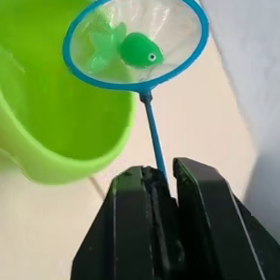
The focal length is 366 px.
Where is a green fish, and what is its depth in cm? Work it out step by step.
Position in the image: (136, 48)
Endpoints: (94, 48), (156, 43)
Span in pixels = sqrt((156 - 94)^2 + (48 - 43)^2) = 62 px
Physical span ≈ 3.3 cm
Depth = focal length * physical span / span in pixels = 366 * 3.3 / 62 = 19.5 cm
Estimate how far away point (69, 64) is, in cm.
19.5
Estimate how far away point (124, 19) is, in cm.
19.2
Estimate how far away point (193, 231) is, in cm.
6.6
